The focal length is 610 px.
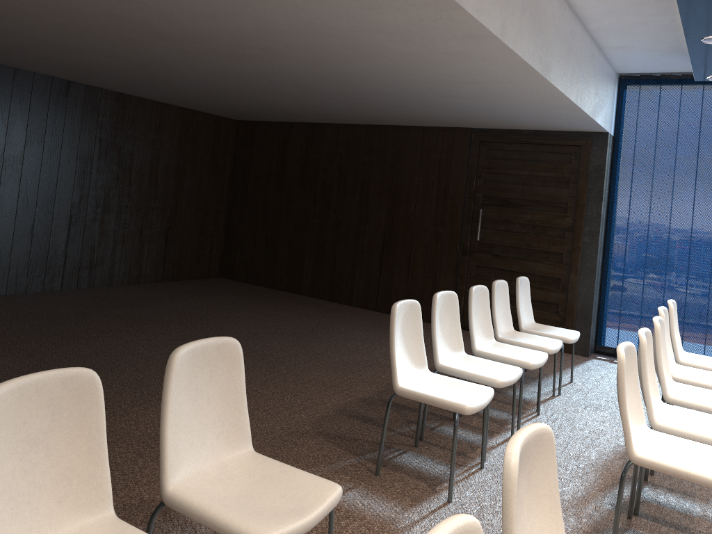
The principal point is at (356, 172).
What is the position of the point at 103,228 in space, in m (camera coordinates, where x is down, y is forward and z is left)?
(0.69, 7.62, 3.16)

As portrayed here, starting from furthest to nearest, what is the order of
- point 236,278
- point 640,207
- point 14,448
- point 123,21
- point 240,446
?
point 236,278 → point 640,207 → point 123,21 → point 240,446 → point 14,448

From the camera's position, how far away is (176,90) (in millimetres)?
7010

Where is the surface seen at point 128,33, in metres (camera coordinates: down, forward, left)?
(-1.00, 4.39, 1.64)

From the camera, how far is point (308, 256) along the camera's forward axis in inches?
339

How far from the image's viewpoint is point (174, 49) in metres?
4.75

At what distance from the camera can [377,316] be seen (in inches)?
303

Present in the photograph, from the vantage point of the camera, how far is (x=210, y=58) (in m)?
4.98

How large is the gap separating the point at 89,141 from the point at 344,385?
4582 mm

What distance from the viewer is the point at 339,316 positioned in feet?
24.2

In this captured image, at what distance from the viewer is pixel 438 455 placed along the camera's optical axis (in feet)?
11.8

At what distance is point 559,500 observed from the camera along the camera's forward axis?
1.72 m

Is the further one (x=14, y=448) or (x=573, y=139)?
(x=573, y=139)

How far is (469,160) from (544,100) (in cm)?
229

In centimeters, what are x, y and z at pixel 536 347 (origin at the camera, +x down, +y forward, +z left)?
(134, 468, -139)

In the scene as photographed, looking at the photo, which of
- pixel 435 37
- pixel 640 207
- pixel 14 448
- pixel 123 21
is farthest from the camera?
pixel 640 207

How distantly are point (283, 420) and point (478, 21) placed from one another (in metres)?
2.71

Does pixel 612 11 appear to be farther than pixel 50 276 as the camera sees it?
No

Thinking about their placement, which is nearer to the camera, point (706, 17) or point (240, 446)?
point (240, 446)

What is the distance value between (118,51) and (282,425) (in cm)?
325

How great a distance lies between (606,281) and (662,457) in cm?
432

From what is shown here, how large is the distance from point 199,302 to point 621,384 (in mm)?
5551

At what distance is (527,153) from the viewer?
7.18 metres
